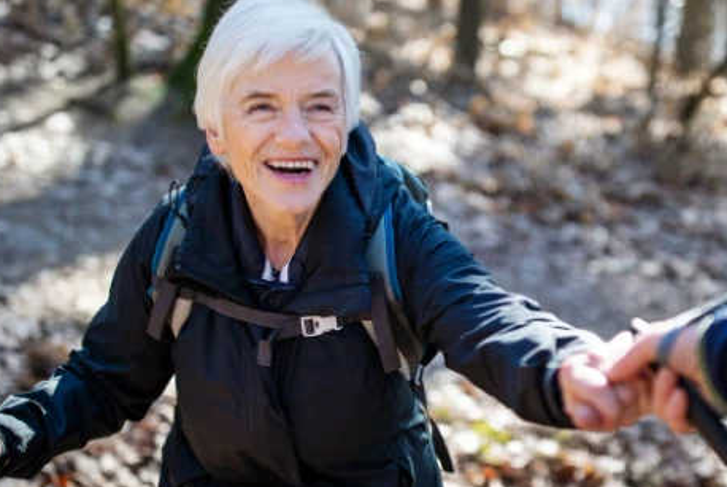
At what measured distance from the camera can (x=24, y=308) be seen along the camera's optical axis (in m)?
7.56

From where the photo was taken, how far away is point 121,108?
11.4m

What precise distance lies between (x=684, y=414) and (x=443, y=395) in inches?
216

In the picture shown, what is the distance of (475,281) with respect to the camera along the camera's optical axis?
3104 mm

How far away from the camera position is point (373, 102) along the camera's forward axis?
1360 centimetres

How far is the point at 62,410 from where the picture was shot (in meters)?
3.36

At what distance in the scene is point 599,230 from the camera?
36.8ft

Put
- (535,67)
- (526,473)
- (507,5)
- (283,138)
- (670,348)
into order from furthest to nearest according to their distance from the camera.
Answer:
(507,5)
(535,67)
(526,473)
(283,138)
(670,348)

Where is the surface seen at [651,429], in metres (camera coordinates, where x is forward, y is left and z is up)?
(7.52, -1.84, -1.19)

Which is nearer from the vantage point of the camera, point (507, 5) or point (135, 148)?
point (135, 148)

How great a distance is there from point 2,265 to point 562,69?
1454cm

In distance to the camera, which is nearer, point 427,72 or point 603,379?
point 603,379

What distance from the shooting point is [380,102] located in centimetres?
1374

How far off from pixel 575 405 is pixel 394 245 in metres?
0.89

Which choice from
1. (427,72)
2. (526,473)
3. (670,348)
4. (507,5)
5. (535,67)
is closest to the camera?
(670,348)

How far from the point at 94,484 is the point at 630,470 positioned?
3.02m

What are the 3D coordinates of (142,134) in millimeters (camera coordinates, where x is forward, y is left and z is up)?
(11053, 1952, 964)

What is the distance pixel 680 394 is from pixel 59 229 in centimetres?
736

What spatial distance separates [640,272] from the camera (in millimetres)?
10406

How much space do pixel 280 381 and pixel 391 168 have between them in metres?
0.69

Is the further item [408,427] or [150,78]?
[150,78]

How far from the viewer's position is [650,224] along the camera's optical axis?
11872 mm

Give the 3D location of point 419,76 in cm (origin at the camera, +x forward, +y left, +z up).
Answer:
(1536, -72, 210)
